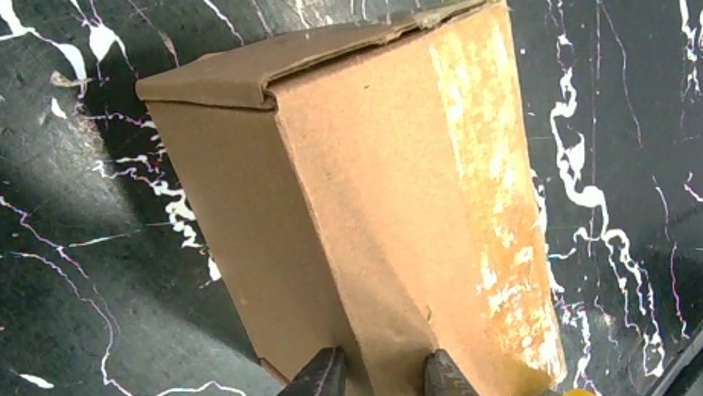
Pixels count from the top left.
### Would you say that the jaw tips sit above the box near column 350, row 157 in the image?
No.

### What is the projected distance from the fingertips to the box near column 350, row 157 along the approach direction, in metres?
I'd say 0.013 m.

